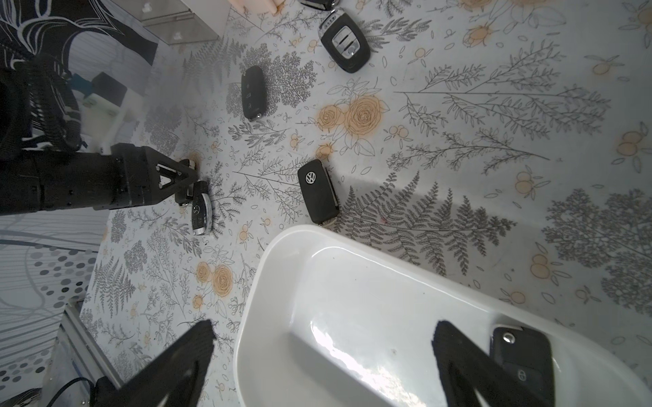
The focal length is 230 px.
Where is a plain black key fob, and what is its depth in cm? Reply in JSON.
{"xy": [318, 191], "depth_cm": 24.2}
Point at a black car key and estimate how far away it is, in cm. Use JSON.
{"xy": [345, 43], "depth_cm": 25.2}
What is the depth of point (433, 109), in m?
0.217
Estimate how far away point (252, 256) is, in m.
0.293
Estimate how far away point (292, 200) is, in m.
0.275
